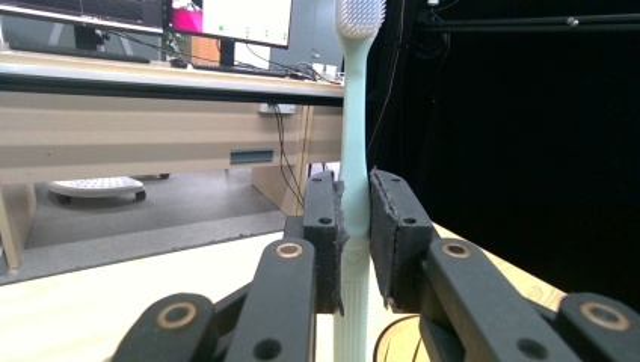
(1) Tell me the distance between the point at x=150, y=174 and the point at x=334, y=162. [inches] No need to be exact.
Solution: 36 inches
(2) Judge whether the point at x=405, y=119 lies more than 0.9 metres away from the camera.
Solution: yes
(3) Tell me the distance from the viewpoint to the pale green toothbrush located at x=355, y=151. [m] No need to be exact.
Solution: 0.12 metres
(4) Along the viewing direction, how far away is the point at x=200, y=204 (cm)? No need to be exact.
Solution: 183 centimetres
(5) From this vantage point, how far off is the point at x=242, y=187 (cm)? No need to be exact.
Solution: 213 centimetres
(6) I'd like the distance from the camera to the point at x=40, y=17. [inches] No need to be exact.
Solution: 51 inches
